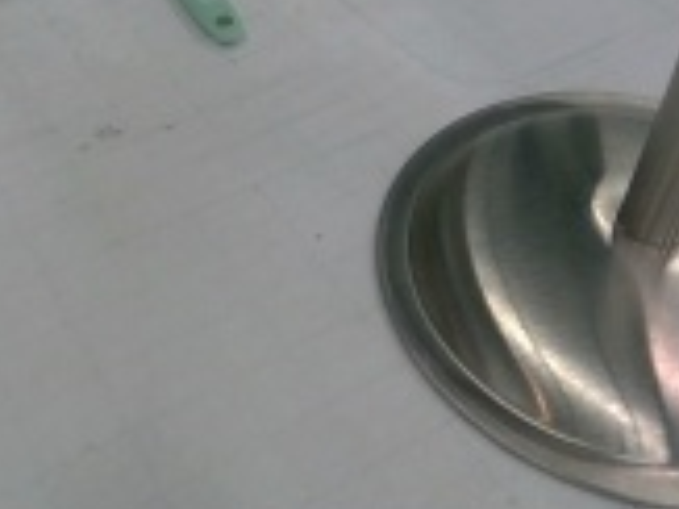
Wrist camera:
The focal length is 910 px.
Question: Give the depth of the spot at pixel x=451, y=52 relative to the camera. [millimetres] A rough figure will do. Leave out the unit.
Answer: 332

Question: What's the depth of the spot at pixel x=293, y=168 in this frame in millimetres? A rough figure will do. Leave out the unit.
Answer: 292

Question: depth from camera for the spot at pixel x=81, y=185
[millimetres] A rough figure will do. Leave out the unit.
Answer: 282

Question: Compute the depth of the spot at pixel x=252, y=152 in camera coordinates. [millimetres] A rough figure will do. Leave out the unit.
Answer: 296

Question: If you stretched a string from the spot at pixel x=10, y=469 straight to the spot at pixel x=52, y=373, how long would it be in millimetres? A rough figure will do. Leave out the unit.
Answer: 28

